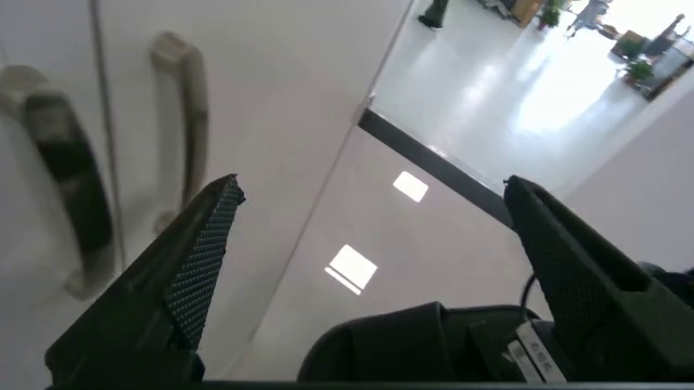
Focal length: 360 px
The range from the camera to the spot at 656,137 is one hundred two centimetres.
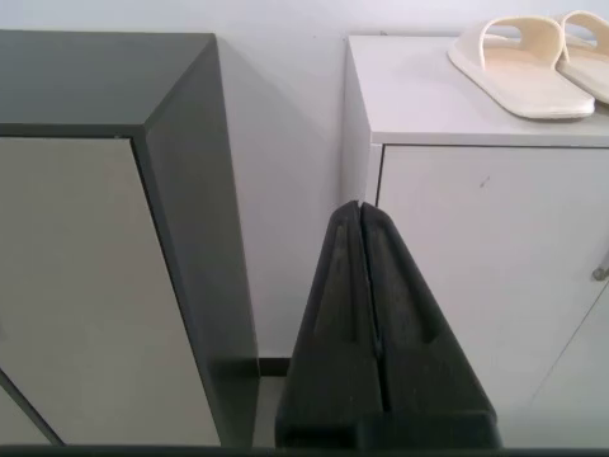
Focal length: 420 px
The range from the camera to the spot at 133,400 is forty-nine centimetres.
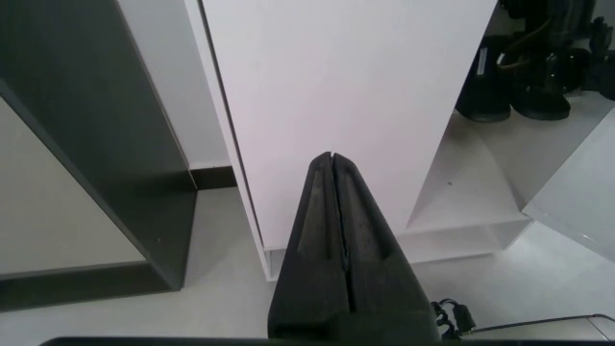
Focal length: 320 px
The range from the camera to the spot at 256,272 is fifty-eight centimetres.
